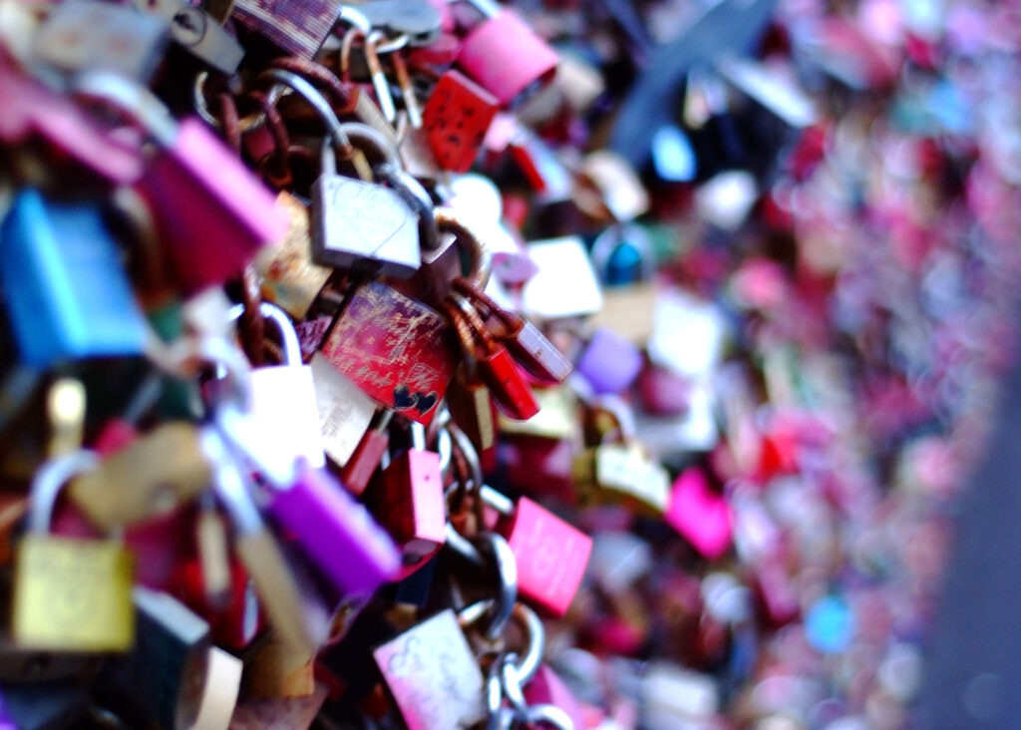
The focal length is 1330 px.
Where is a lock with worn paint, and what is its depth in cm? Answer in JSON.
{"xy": [193, 187], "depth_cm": 39.9}
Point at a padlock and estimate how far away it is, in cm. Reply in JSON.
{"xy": [259, 548], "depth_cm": 40.0}
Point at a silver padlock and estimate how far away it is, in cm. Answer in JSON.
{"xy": [363, 217], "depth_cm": 48.8}
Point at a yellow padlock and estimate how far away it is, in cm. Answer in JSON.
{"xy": [69, 576], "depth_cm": 39.4}
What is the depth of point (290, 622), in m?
0.407
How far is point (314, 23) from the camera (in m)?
0.543
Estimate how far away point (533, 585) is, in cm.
58.8
